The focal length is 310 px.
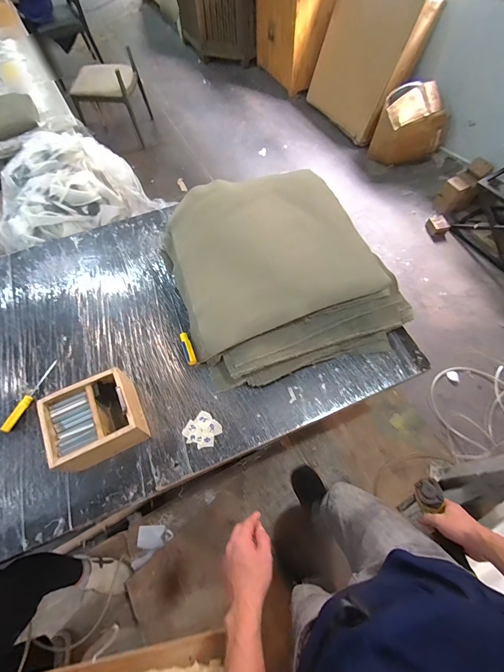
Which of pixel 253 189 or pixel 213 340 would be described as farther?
pixel 253 189

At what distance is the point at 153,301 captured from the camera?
1.12 metres

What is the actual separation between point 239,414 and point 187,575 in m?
0.71

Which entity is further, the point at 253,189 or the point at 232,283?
the point at 253,189

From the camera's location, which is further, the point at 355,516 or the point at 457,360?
the point at 457,360

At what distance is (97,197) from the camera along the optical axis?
165.4 centimetres

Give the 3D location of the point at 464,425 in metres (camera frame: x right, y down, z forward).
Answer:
(1.081, 0.455, 1.592)

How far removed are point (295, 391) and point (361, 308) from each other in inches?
13.10

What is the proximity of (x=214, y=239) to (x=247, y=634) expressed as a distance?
0.90m

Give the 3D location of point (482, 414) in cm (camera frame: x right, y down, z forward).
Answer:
(125.7, 42.7, 170.7)

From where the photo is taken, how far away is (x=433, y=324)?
2029mm

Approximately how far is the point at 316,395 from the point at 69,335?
84.4cm

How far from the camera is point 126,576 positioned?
1226mm

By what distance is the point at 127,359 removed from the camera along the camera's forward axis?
1014 mm

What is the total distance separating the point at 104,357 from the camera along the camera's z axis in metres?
1.02

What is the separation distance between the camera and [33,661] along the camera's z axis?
3.531 feet

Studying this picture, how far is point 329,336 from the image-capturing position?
3.146 ft

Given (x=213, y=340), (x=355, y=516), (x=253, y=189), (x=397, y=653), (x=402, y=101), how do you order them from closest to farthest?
1. (x=397, y=653)
2. (x=355, y=516)
3. (x=213, y=340)
4. (x=253, y=189)
5. (x=402, y=101)

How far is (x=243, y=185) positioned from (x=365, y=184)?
185.5 centimetres

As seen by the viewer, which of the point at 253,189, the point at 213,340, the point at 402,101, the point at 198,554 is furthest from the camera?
the point at 402,101

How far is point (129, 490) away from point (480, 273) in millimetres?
2479

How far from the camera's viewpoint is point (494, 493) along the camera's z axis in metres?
1.04

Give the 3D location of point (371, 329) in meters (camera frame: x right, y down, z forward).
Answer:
(0.382, -0.020, 0.996)
